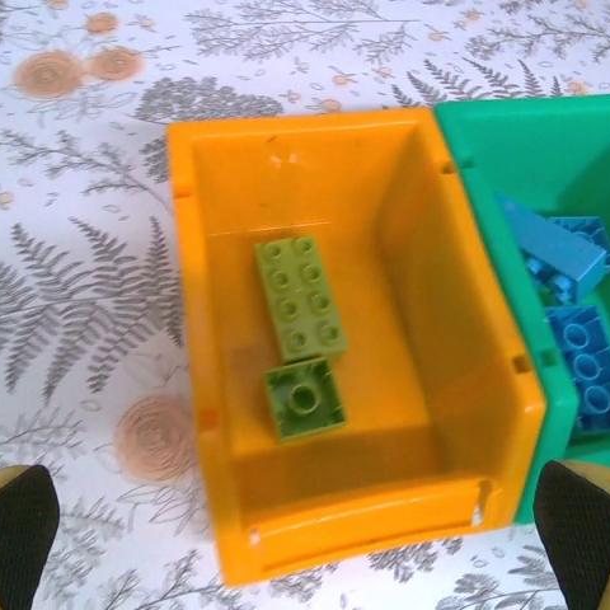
### In a top-to-bottom list of what's in the photo, would the lime green brick at 304,314 be placed ahead of the blue lego at 606,409?
yes

### Would a gripper entering from the right border of the photo reach the orange bin at 426,463 sooner than one entering from the left border?
yes

### If you cut out the blue lego at 606,409 and the lime green brick at 304,314 and pasted them in a row keeping their left-to-right order, which would be leftmost, the blue lego at 606,409 or the lime green brick at 304,314?
the lime green brick

### For someone standing in front of the camera and facing it, is the orange bin at 426,463 to their right or left?
left

### To crop away whatever lies beyond the blue lego at 606,409, on the side opposite the lime green brick at 304,314, which edge of the image would you trim, left or right?
right

